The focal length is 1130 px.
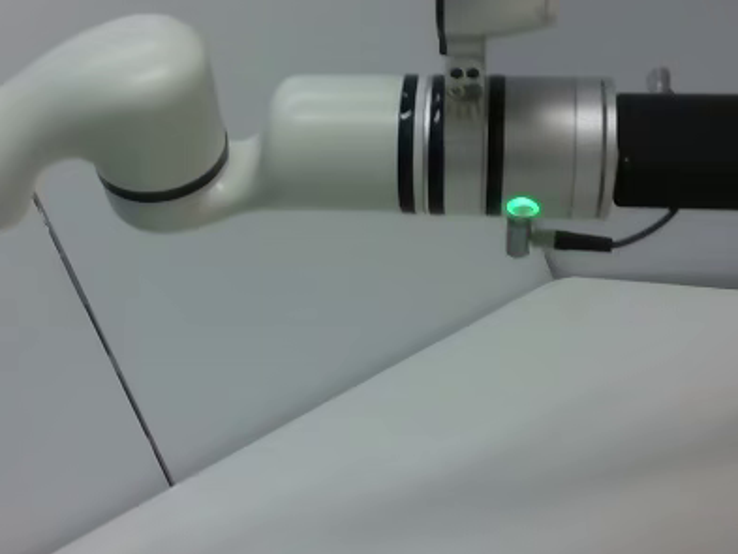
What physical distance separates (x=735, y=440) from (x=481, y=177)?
0.259 meters

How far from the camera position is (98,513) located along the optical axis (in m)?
0.928

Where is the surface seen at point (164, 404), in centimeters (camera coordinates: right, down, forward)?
(-17.0, 10.6, 94.1)

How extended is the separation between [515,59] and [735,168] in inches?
21.13

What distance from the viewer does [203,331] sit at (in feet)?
3.113

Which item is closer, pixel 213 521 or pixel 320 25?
pixel 213 521

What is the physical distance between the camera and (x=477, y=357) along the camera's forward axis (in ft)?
3.093

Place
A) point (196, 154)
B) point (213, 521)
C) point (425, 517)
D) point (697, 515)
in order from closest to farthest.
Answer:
point (196, 154), point (697, 515), point (425, 517), point (213, 521)

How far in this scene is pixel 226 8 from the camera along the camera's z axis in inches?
36.59

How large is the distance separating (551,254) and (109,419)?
0.427 metres

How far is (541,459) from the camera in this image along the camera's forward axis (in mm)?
708

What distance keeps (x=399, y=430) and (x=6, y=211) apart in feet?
1.411

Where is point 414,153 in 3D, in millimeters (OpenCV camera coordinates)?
(19, -51, 469)

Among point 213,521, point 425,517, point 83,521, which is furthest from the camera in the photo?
point 83,521

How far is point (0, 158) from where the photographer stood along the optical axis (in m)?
0.473

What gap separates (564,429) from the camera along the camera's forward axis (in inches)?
29.08

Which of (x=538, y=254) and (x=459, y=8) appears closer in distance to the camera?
(x=459, y=8)

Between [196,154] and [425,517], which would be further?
[425,517]

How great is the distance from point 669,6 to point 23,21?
1.580 feet

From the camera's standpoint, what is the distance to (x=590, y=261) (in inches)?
40.24

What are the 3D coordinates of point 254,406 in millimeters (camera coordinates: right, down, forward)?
(-98, 111, 971)

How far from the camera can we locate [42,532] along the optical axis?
911 millimetres

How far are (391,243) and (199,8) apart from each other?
26.1 cm
